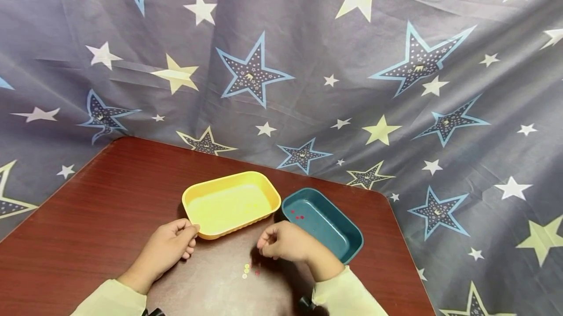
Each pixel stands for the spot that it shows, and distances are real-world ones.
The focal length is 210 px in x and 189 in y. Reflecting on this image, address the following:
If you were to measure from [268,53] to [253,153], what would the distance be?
0.370m

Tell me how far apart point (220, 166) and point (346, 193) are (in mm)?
484

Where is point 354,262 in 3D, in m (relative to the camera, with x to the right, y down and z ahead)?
(0.189, 0.323, 0.590)

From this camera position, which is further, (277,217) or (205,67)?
(277,217)

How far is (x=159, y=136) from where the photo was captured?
703mm

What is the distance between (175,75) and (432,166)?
84.6 cm

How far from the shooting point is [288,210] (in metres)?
0.661

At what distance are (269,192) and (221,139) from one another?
24.9 cm

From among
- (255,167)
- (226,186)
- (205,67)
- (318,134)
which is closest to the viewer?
(205,67)

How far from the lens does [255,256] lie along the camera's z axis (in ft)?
1.754

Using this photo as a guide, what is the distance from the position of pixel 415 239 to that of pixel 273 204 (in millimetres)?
489

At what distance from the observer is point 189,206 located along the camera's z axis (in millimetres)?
567

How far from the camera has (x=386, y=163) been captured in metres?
0.766

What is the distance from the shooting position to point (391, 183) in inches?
33.13

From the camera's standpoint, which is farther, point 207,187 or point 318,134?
point 318,134

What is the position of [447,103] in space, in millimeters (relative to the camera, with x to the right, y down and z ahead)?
(423, -161, 559)

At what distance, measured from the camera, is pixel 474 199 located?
0.575m

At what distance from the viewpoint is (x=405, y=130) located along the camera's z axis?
1.993 feet

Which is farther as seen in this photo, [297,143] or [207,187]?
[297,143]

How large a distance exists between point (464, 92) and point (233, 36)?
0.581m

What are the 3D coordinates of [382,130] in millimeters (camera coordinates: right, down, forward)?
(289, -94, 643)

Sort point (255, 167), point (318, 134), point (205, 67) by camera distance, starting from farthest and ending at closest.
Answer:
1. point (255, 167)
2. point (318, 134)
3. point (205, 67)

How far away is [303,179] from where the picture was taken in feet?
2.653
